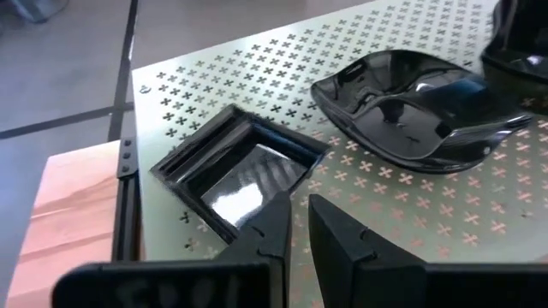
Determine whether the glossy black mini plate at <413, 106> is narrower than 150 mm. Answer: yep
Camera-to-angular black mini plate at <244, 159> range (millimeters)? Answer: about 165 mm
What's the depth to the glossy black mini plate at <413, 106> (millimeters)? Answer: about 154 mm
